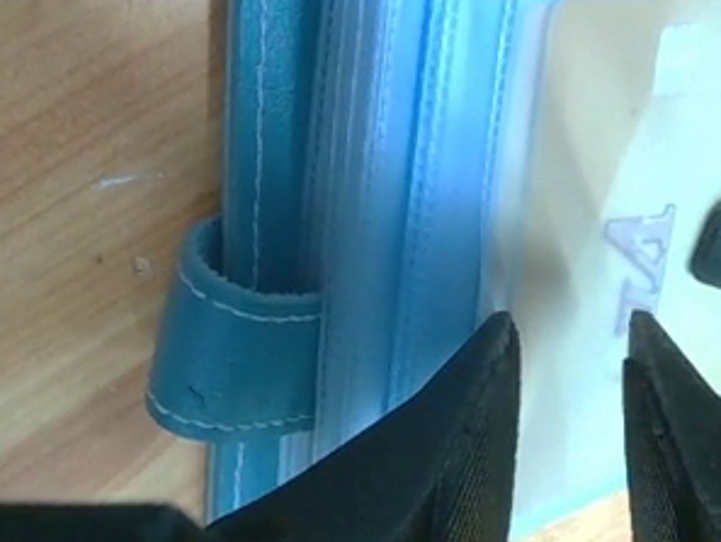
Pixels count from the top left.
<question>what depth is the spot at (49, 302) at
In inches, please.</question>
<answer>5.4 in from the camera.</answer>
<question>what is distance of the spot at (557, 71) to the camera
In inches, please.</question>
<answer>The spot at (557, 71) sits about 5.3 in away.</answer>
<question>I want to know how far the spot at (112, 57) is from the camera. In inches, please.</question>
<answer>Approximately 5.0 in.</answer>
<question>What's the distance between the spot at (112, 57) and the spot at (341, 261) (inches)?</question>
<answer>1.4 in</answer>
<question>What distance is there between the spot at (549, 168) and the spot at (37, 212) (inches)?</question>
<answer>2.5 in or so.</answer>
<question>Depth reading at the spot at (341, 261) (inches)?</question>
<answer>5.3 in, roughly.</answer>
